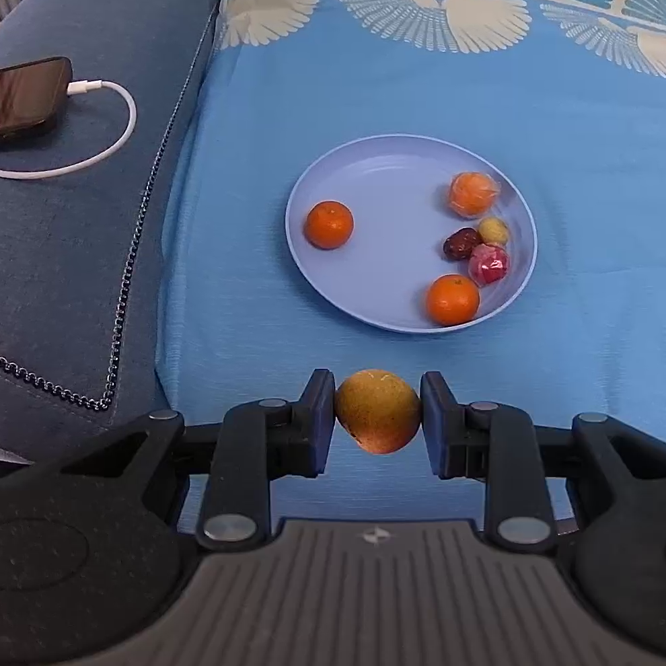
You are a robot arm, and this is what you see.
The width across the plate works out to 8 in.
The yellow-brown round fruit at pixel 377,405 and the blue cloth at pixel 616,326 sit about 12 in from each other.
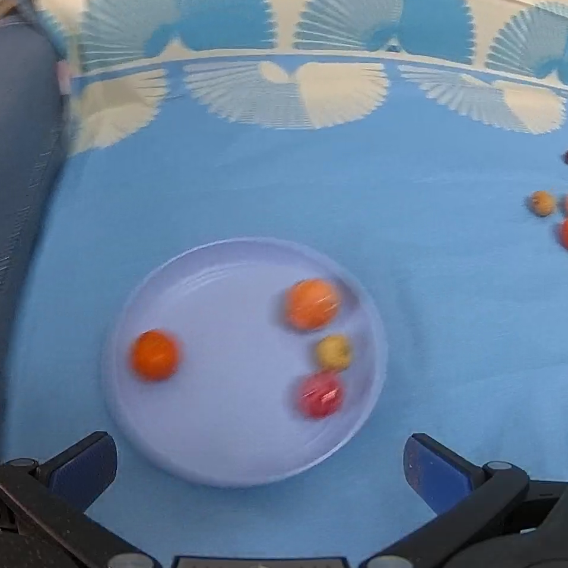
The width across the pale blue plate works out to 8 in.
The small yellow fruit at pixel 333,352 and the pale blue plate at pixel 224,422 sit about 4 in from each other.
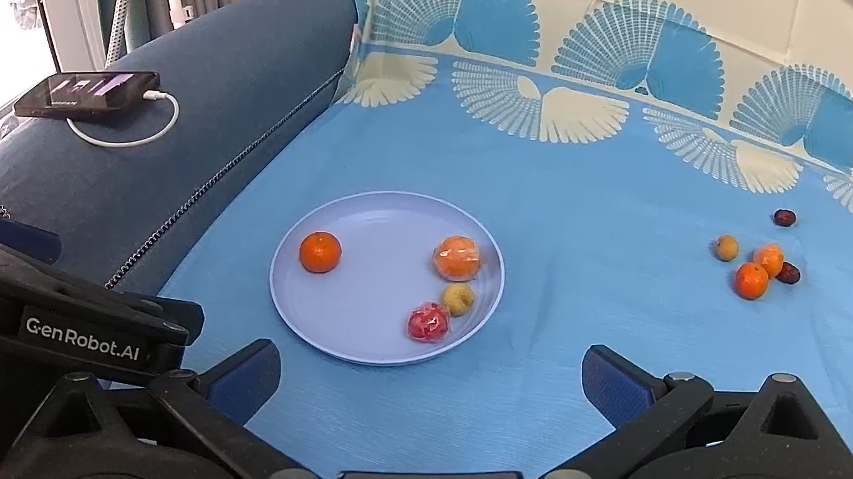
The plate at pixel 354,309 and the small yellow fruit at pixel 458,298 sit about 3 in from each other.
